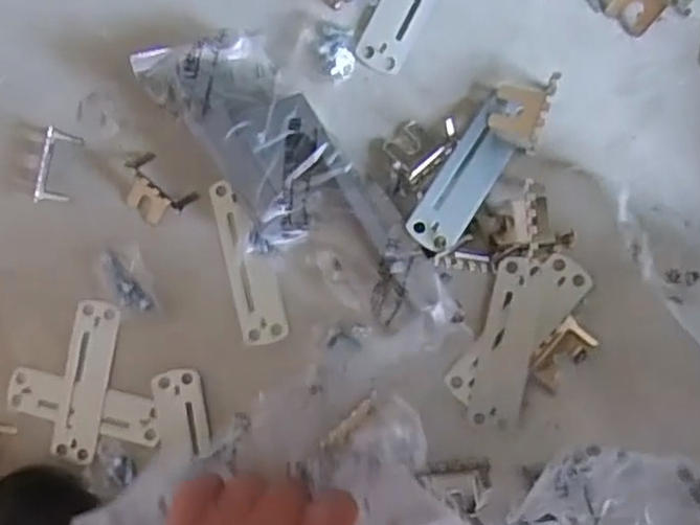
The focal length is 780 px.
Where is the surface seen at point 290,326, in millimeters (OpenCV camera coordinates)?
(-34, 36, 438)

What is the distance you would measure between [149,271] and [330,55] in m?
0.157

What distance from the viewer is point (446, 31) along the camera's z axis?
1.406 ft

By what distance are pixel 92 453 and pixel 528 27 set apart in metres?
0.343

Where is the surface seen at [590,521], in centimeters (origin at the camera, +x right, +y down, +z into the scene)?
(11.5, 12.4, 38.1)

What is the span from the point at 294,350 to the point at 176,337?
68 millimetres

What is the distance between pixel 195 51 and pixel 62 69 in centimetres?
9.5

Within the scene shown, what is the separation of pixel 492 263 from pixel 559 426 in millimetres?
95

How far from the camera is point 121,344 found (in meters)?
0.444

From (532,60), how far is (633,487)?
8.99 inches

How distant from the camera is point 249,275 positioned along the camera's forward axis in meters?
0.437

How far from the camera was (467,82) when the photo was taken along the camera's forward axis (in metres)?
0.429

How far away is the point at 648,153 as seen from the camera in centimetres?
42.1

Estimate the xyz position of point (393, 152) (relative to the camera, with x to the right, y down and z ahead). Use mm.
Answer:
(24, -60, 427)

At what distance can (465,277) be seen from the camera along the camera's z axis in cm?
42.8

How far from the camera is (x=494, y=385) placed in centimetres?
42.9

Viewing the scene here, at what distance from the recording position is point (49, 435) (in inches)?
17.68

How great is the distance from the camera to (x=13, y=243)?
449mm
